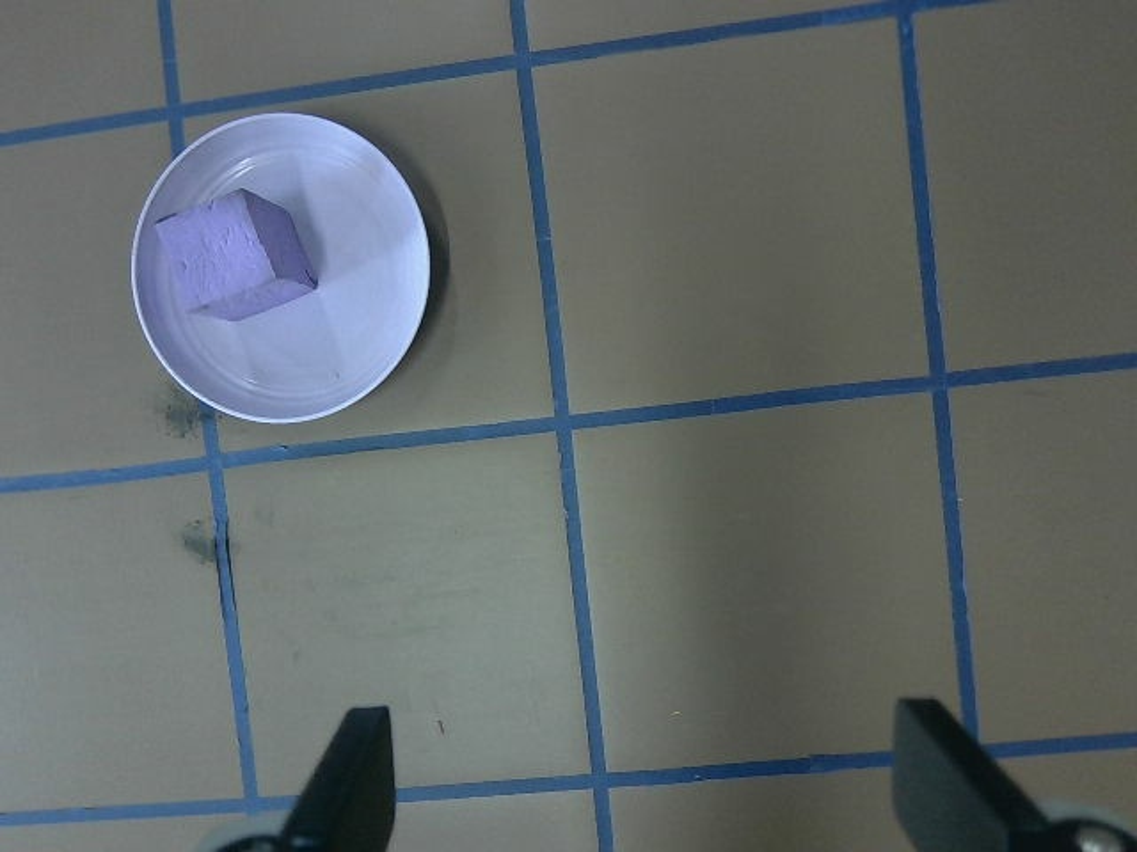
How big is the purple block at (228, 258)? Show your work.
Real size: about 8.1 cm
Edges: (174, 279), (295, 233)
Size in the image = sqrt((295 - 174)^2 + (279 - 233)^2) = 129 px
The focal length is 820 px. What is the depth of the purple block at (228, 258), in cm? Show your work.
Depth = focal length * real size / size in the image = 820 * 8.1 / 129 = 51.5 cm
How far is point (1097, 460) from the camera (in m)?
0.514
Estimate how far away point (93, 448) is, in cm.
56.7
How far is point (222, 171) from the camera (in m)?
0.543
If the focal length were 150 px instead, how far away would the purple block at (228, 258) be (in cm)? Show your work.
Depth = focal length * real size / size in the image = 150 * 8.1 / 129 = 9.4 cm
